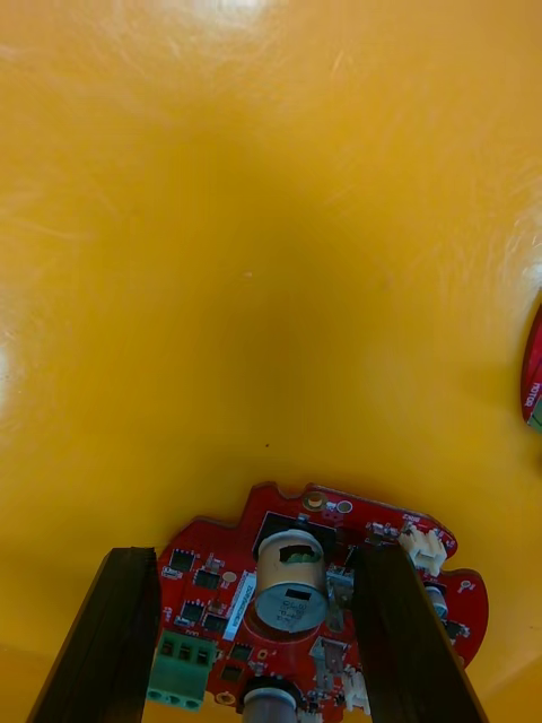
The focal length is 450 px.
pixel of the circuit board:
(296, 578)
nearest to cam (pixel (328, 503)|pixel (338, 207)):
pixel (338, 207)
